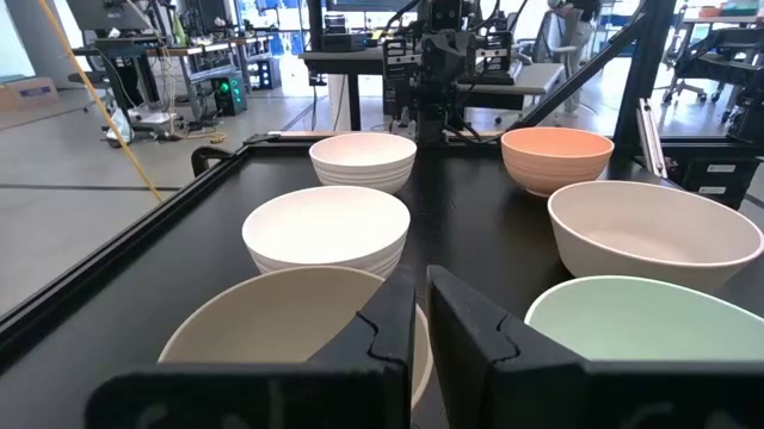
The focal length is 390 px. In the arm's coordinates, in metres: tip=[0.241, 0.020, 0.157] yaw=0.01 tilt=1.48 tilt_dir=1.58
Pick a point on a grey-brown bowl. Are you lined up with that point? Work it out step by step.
Grey-brown bowl: at (287, 322)
Where the gripper would land if lowered vertically: below the picture
Offset right in the picture ≈ -0.088 m
Offset up in the picture ≈ 0.134 m
Picture right, in the arm's axes = (cos(yaw), sin(yaw)) = (cos(0.01), sin(0.01)) = (1.000, 0.010)
Picture up, in the arm's axes = (-sin(yaw), cos(yaw)) = (-0.010, 1.000)
Move = offset right × picture right + offset up × picture up = -0.088 × (1.000, 0.010) + 0.134 × (-0.010, 1.000) = (-0.089, 0.133) m
Goal = tip + move = (0.241, 0.020) + (-0.089, 0.133) = (0.152, 0.153) m
Length of the move = √((-0.089)² + 0.133²) = 0.160 m
Lined up (within 0.02 m)? 0.160 ≥ 0.02, so no
